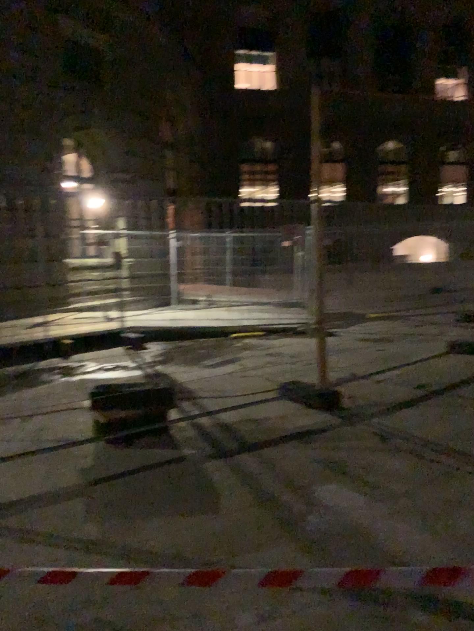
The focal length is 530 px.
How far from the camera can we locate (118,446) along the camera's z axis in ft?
13.5

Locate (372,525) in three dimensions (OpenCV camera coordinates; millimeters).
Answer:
(733, 1161, 2816)

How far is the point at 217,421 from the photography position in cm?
468

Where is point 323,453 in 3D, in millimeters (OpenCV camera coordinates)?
(642, 1067, 3863)

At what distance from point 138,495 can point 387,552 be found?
1.53 metres

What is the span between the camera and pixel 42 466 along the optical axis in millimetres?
3785

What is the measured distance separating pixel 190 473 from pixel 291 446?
0.87 m

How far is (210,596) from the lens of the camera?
7.18 feet

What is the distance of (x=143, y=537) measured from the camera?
2777mm

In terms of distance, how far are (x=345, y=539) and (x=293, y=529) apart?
0.92 feet

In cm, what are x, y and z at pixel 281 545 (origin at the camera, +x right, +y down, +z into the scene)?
(23, 120, 266)

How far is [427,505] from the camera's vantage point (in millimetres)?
3002

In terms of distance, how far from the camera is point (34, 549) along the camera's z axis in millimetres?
2674

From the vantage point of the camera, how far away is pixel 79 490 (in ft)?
11.1

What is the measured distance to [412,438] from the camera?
160 inches
